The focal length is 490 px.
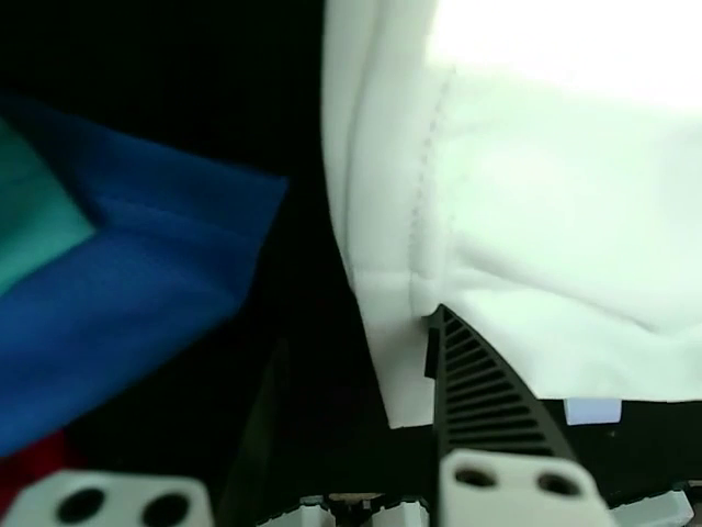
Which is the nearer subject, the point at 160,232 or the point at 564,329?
the point at 160,232

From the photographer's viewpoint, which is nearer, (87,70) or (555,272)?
(87,70)

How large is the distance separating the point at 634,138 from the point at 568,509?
0.309 feet

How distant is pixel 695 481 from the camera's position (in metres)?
0.25

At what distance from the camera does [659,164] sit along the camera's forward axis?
0.13m

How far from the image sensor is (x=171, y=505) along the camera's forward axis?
0.07 metres

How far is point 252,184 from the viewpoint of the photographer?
11.3 cm

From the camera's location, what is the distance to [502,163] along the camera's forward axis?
4.88 inches

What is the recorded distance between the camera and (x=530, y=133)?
0.12 metres

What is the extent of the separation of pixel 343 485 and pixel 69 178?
0.564 ft

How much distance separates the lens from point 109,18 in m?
0.09

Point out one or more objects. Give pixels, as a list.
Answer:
- small pale tag (591, 412)

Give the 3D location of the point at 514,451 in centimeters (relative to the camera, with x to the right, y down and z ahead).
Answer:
(2.8, 3.2, 8.5)

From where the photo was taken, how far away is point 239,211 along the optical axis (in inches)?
4.50

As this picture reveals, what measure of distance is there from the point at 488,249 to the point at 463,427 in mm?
55

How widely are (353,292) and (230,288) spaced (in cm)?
3.4

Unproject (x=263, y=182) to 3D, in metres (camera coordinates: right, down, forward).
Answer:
(-0.020, -0.018, 0.114)

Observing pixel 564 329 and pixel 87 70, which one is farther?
pixel 564 329
